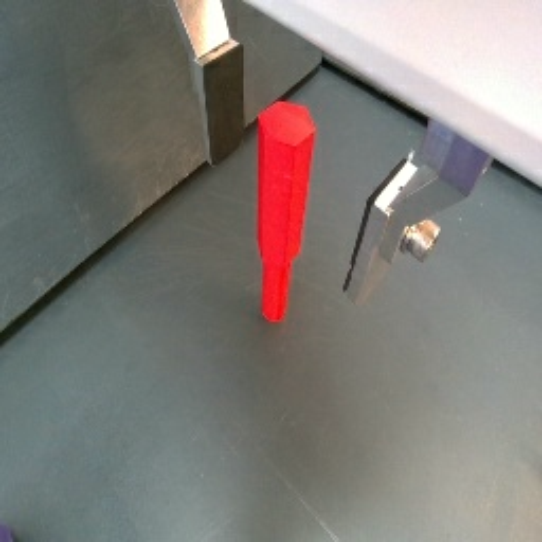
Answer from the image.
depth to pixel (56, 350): 19.0 centimeters
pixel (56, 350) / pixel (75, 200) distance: 7.0 centimeters
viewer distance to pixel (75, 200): 20.6 centimeters
